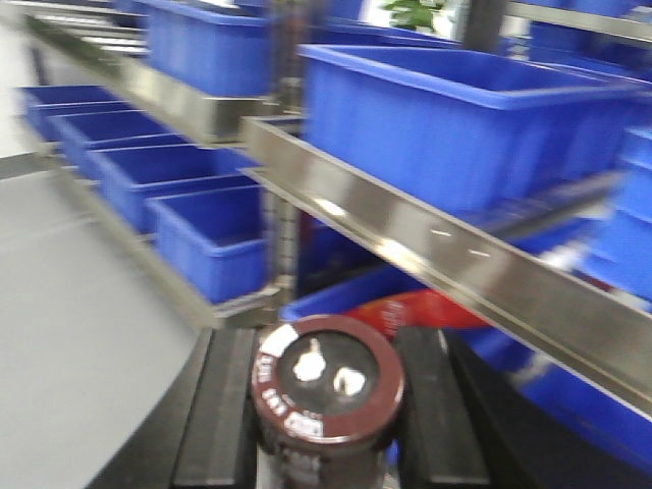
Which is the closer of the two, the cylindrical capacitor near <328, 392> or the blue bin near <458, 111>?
The cylindrical capacitor.
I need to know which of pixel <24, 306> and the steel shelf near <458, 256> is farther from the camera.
Pixel <24, 306>.
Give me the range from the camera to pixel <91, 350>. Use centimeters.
152.6 centimeters.
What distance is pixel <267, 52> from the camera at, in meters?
1.009 meters.
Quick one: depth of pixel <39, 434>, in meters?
1.278 meters.
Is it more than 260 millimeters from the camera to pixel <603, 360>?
Yes.
